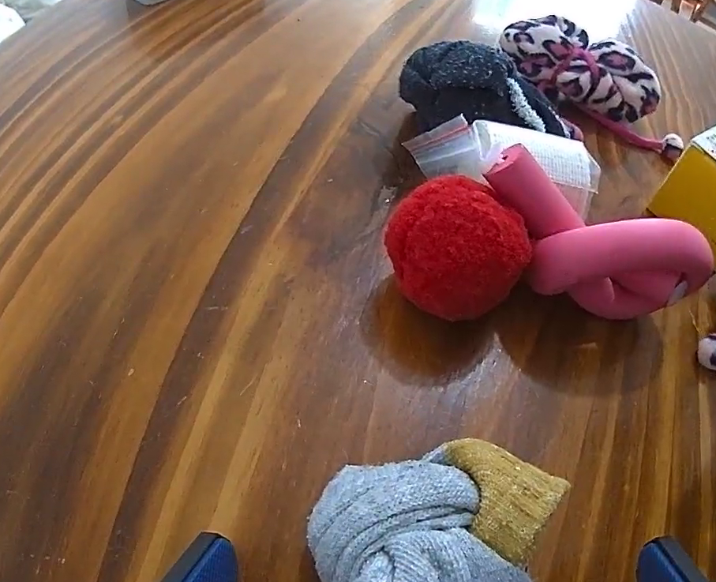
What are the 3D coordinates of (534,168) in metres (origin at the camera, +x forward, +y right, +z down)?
(0.129, 0.048, -0.037)

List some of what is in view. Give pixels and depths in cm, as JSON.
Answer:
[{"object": "table", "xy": [114, 279], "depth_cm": 15.7}]

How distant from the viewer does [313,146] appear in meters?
0.198

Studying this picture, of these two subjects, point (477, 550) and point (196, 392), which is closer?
point (477, 550)

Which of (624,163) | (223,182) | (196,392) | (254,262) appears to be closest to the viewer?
(196,392)

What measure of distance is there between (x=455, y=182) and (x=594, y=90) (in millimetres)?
147

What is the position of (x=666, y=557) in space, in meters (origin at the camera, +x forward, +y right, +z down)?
(0.077, 0.066, 0.055)

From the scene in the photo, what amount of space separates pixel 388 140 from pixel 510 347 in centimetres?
10.6

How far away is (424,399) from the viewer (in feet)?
0.442

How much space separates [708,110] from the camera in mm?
273

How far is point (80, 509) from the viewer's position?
0.113m

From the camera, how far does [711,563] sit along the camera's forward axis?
0.339 feet

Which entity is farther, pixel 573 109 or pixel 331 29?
pixel 331 29

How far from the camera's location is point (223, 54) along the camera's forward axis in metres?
0.250

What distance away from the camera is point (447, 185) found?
12.8 cm

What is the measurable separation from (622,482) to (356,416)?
8.2 centimetres

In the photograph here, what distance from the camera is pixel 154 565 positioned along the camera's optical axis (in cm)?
10.5

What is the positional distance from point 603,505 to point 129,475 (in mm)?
137
